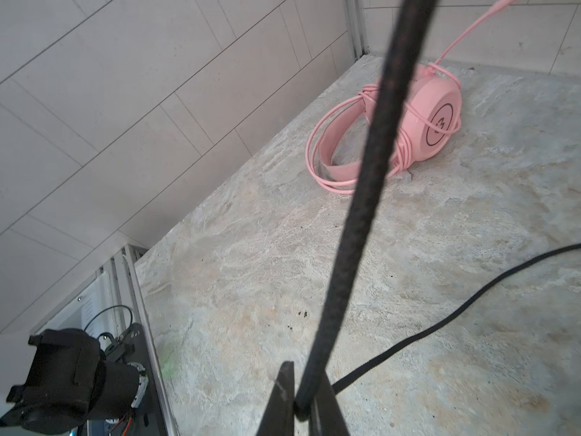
Give the depth of the pink headset at x=428, y=128 relative to the camera.
A. 745 millimetres B. 490 millimetres C. 323 millimetres
-> C
Can you tell how far the spot at x=549, y=395 is from the camera?
A. 411 millimetres B. 192 millimetres C. 90 millimetres
-> B
Camera distance of the spot at x=41, y=192?
A. 457 millimetres B. 850 millimetres
-> A
In this picture, how far from the camera is the spot at x=501, y=194?
A. 183 millimetres B. 303 millimetres
-> B
Determine whether the spot at x=96, y=102 is located at a distance greater than 590 millimetres from the camera.
A. No B. Yes
-> A
From the camera, how far is the spot at x=467, y=83?
A. 431 millimetres B. 898 millimetres C. 1873 millimetres
-> A
How much distance separates the camera from the spot at x=186, y=338?
A. 375 millimetres B. 1225 millimetres C. 678 millimetres
-> A
